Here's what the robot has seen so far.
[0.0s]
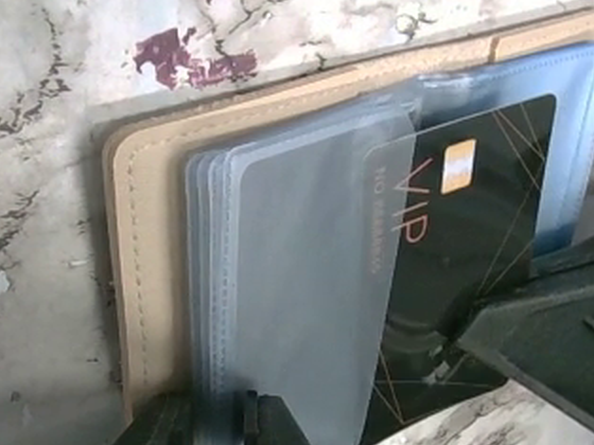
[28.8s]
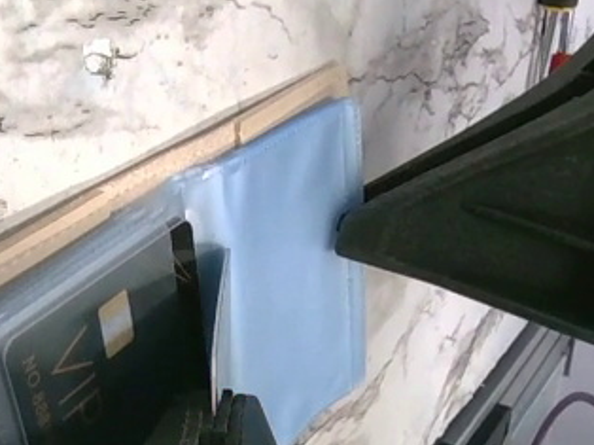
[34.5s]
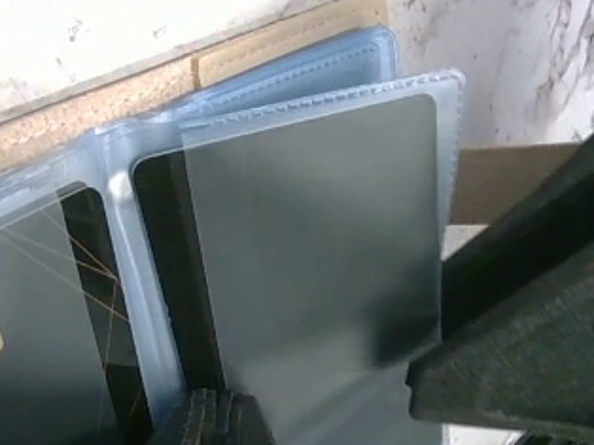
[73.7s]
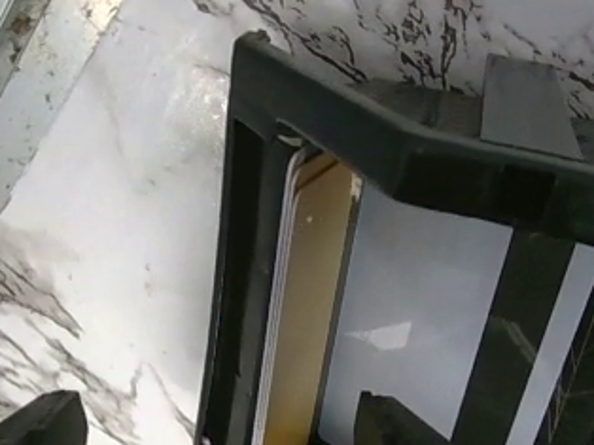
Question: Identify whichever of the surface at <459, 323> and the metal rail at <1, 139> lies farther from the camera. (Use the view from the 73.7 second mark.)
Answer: metal rail at <1, 139>

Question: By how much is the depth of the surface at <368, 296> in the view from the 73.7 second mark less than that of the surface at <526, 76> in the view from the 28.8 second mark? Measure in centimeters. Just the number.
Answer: 20.1

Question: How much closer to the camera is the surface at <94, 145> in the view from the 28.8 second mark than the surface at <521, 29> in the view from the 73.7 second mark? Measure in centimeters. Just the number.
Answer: 2.6

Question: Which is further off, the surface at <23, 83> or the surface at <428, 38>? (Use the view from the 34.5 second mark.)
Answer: surface at <428, 38>

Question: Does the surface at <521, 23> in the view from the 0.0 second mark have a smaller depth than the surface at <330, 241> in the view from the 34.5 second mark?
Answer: no

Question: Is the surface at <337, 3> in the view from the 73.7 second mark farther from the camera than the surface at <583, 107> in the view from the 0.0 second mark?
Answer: no

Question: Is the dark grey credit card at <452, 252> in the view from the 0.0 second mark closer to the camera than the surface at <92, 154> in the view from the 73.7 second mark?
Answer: yes

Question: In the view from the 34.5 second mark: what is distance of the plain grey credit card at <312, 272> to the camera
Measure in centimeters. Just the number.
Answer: 14.2

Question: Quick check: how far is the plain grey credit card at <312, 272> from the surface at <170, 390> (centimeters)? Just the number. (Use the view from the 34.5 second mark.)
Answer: 3.5

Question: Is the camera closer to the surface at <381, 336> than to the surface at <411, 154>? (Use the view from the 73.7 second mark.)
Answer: no

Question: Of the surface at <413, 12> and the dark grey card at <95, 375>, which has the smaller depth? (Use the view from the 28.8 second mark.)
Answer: dark grey card at <95, 375>

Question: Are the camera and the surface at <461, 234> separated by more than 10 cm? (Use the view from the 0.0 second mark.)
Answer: yes

